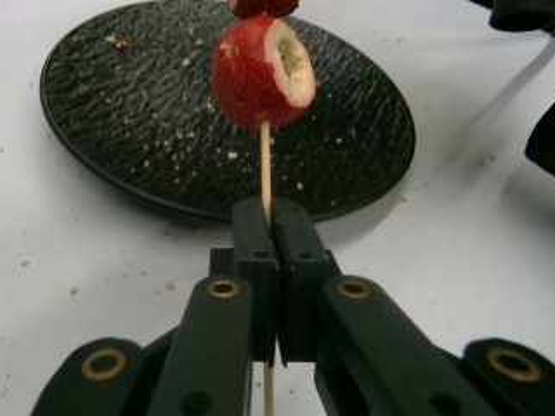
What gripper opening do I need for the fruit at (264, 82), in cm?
2.5cm
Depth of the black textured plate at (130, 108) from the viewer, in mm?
203mm
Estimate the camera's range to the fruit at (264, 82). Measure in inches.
3.6in
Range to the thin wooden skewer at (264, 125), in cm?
9.9cm
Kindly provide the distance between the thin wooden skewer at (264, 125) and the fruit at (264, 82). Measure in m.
0.012m
